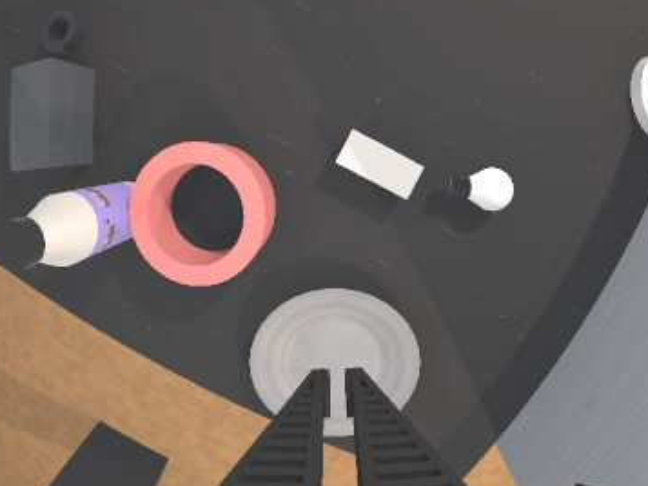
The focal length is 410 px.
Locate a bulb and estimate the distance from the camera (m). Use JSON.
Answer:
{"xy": [483, 189], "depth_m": 0.295}

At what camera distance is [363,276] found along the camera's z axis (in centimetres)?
34.3

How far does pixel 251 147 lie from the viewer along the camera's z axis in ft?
1.060

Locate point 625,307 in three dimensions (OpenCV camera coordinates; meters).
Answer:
(0.415, 0.081, 0.453)

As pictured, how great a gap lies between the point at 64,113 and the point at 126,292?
0.567 ft

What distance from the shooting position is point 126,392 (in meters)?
1.445

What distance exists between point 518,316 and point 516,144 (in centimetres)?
15.6

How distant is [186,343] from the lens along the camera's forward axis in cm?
36.1

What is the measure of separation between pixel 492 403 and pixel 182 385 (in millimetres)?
1330

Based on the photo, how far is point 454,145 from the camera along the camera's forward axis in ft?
1.043

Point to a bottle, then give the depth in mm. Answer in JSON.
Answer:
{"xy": [68, 227], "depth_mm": 220}

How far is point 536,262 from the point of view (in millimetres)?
335

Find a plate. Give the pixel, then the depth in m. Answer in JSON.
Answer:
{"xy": [334, 345], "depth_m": 0.352}

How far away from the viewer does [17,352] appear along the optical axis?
4.708 ft

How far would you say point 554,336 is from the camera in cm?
35.0

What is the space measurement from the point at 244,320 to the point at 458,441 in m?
0.254

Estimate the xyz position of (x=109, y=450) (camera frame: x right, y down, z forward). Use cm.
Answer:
(-88.5, 83.7, 136.6)

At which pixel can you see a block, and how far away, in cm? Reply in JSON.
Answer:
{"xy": [380, 164], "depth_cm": 30.0}
